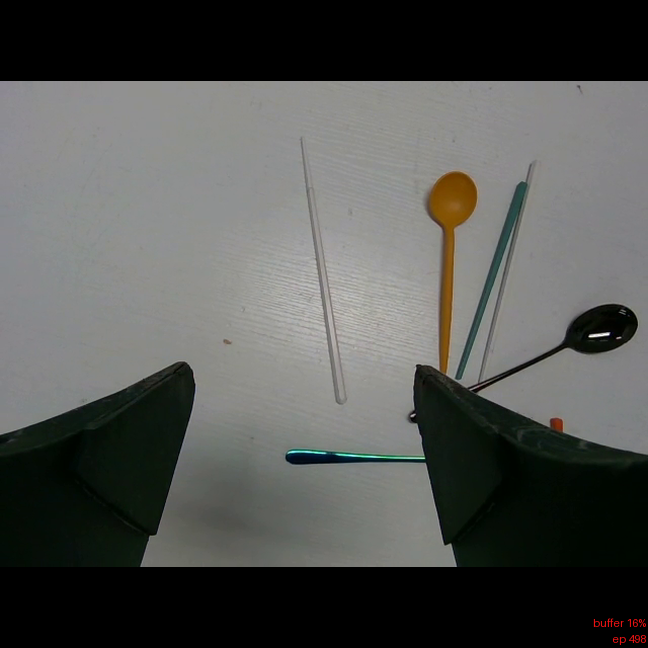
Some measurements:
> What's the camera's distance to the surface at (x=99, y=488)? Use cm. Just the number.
9
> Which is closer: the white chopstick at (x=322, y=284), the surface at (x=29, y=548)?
surface at (x=29, y=548)
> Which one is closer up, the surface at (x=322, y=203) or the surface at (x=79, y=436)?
surface at (x=79, y=436)
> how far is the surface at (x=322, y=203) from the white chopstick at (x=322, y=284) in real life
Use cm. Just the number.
7
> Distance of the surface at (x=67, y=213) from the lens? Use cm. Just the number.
33
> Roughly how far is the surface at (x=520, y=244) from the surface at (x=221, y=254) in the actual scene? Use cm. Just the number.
26
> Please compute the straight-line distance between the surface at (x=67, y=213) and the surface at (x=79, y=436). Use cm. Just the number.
32
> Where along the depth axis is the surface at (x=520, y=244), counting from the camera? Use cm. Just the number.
35
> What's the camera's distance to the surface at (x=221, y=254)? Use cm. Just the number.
33
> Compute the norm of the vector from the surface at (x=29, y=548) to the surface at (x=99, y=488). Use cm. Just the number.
2
